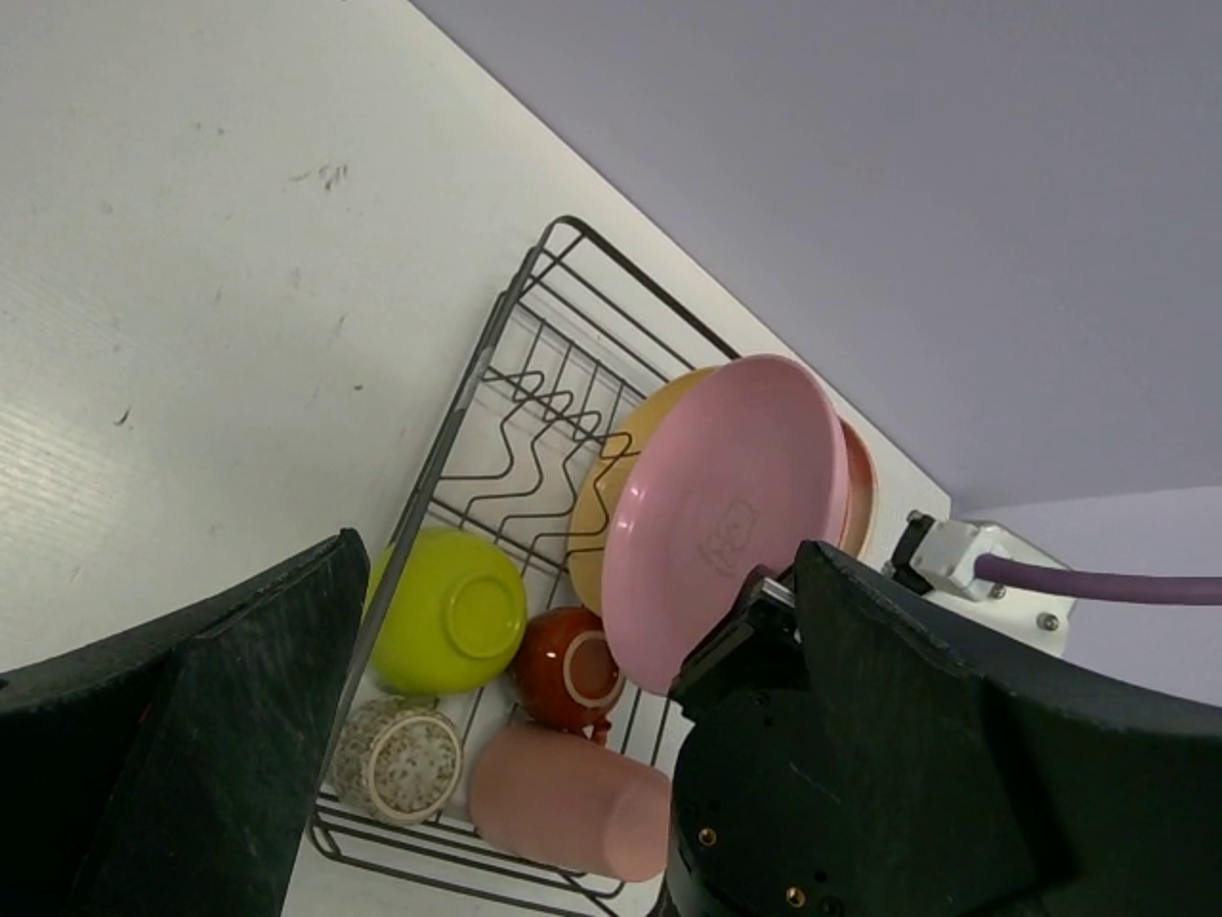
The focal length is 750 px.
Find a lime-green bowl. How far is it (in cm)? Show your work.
Location: (455, 619)
Edge pixels: (429, 695), (485, 540)
Size in pixels = sqrt((485 - 429)^2 + (695 - 540)^2) = 165 px
Actual size ≈ 9.8 cm
Distance = focal length * actual size / size in pixels = 750 * 9.8 / 165 = 44.5 cm
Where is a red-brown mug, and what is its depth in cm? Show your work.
Location: (566, 673)
Edge pixels: (550, 727), (589, 611)
Size in pixels = sqrt((589 - 550)^2 + (727 - 611)^2) = 122 px
Actual size ≈ 7.9 cm
Distance = focal length * actual size / size in pixels = 750 * 7.9 / 122 = 48.6 cm
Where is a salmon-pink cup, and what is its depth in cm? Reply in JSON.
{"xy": [558, 801], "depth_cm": 43.4}
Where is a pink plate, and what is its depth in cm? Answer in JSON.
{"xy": [739, 478], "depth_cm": 44.0}
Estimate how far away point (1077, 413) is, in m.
0.783
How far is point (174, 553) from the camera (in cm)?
42.2
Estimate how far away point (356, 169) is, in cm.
52.8
